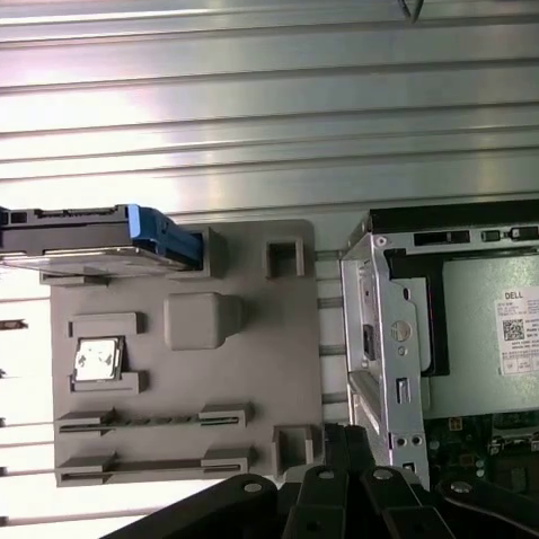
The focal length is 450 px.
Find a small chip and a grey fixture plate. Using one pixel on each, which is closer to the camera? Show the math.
Small chip: at (98, 361), depth: about 35.1 cm
Grey fixture plate: at (180, 337), depth: about 22.7 cm
Depths: 22.7 < 35.1
Closer: grey fixture plate
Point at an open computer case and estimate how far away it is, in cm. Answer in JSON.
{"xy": [390, 337], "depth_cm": 20.2}
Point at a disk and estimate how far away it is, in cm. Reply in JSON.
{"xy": [67, 240], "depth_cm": 21.9}
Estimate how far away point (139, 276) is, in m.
0.363
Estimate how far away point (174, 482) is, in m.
0.362
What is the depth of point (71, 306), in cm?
36.2
